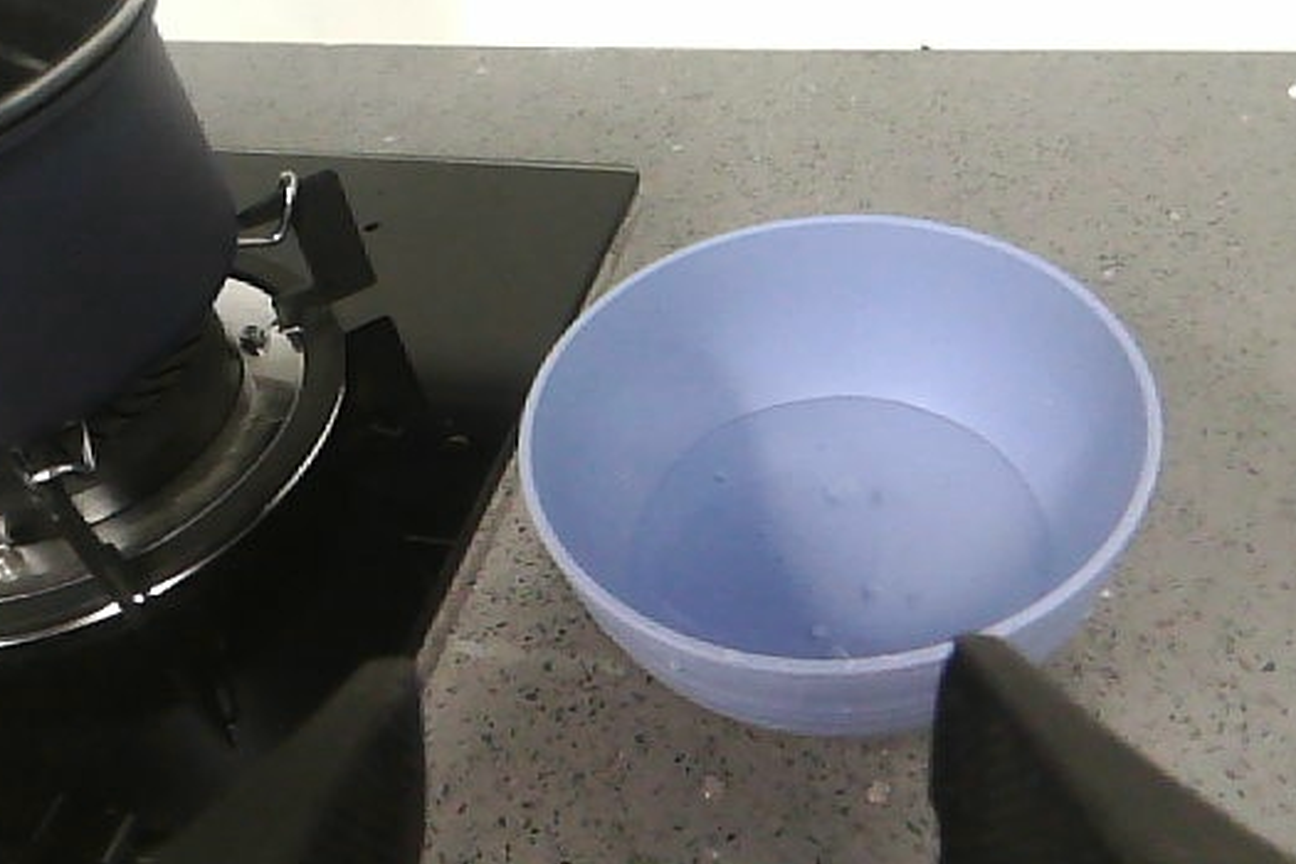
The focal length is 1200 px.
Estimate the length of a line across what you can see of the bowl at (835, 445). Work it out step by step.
True size ≈ 14.3 cm
Edges: (591, 613), (1104, 307)
Size in pixels = √((1104 − 591)² + (613 − 307)²) = 597 px
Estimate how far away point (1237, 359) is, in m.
0.38
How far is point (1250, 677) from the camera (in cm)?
30.0
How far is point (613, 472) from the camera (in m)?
0.34
